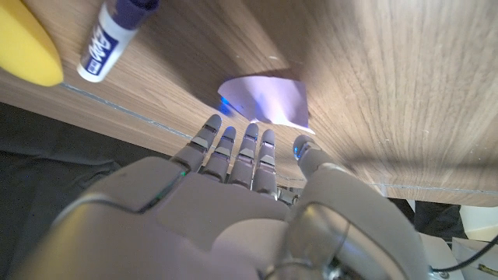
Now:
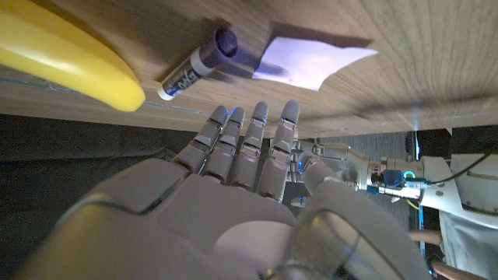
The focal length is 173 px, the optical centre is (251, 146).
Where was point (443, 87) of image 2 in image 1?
[407, 145]
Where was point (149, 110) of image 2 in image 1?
[91, 106]
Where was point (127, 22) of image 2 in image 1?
out of view
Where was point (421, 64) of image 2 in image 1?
[385, 107]
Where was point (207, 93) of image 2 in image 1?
[155, 95]
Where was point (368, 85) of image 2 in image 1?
[332, 124]
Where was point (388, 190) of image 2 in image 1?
hidden
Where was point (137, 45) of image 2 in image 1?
out of view
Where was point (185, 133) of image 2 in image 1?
[144, 150]
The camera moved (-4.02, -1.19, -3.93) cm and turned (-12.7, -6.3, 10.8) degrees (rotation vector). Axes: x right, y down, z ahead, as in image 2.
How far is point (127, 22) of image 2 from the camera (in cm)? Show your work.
In image 1: out of view, so can't triangulate
Estimated depth ≈ 10.9 cm
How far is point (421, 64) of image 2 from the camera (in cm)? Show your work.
In image 1: (385, 107)
Lens distortion: small, but non-square pixels can throw off triangulation
Estimated depth ≈ 15.7 cm
